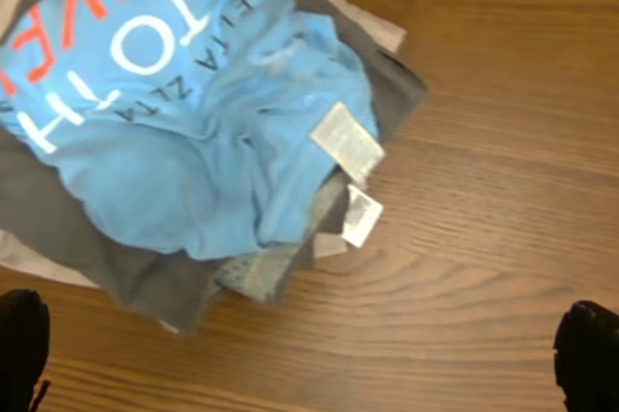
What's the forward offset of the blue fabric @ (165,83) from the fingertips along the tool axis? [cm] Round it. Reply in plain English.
The forward offset of the blue fabric from the gripper's fingertips along the gripper's pointing direction is 24 cm.
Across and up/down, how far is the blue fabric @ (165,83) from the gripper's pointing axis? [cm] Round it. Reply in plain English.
Aligning the claw with the blue fabric @ (165,83) in the gripper's own frame takes 9 cm left and 5 cm down.
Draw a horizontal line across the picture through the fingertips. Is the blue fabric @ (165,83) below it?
No.
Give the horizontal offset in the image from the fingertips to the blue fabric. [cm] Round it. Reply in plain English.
The left/right displacement of the blue fabric relative to the tool tip is 9 cm left.
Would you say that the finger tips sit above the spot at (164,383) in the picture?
Yes.
